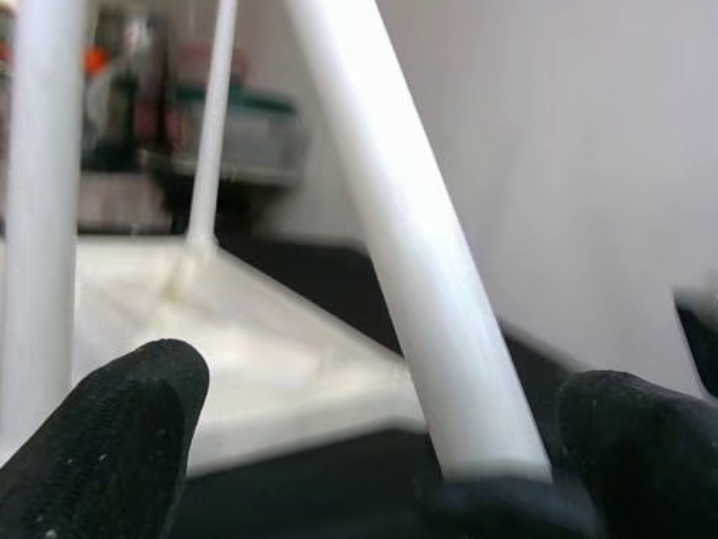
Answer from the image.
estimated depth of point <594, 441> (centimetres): 9
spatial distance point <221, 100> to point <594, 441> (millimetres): 848
